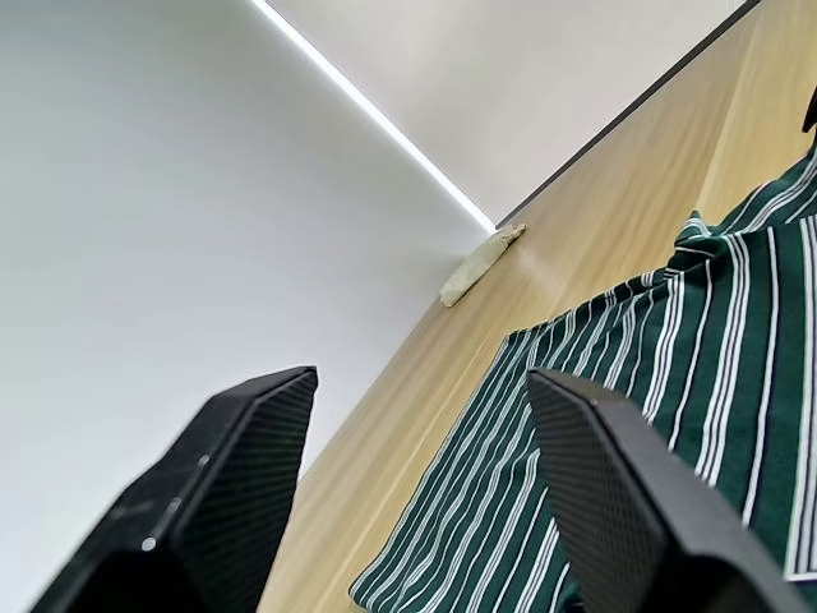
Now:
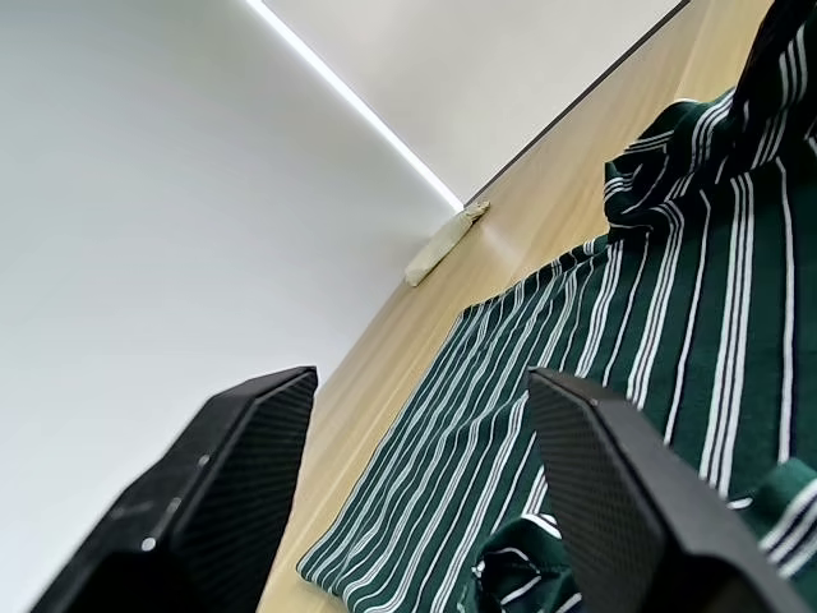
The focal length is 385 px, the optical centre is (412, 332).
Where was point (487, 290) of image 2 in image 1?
[529, 316]
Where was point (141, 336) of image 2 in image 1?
[189, 356]
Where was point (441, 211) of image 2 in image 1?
[473, 232]
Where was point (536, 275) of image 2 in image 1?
[589, 305]
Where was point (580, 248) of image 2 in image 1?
[637, 279]
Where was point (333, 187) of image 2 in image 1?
[369, 210]
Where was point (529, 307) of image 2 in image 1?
[582, 338]
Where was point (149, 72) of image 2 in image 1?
[200, 106]
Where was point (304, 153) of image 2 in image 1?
[341, 179]
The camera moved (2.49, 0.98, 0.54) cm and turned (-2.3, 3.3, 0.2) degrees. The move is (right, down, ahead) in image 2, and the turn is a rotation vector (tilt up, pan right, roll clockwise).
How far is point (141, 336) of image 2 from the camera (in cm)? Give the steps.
Same point in image 1: (189, 356)
Lens distortion: small
Without the rotation = (189, 356) rotated by (2.3, -3.3, -0.2) degrees = (159, 342)
Shift in x = 159 - 141 = 18 px
Pixels from centre = 159 - 412 = -253 px
Depth = (focal length × move right - pixels from centre × move ahead) / shift = (385 × 2.49 - (-253) × 0.54) / 18 = (958.65 - (-136.62)) / 18 = 1095.27 / 18 = 60.8 cm
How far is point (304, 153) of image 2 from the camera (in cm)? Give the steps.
Same point in image 1: (341, 179)
Lens distortion: small
Without the rotation = (341, 179) rotated by (2.3, -3.3, -0.2) degrees = (316, 159)
Shift in x = 316 - 304 = 12 px
Pixels from centre = 316 - 412 = -96 px
Depth = (focal length × move right - pixels from centre × move ahead) / shift = (385 × 2.49 - (-96) × 0.54) / 12 = (958.65 - (-51.84)) / 12 = 1010.49 / 12 = 84.2 cm
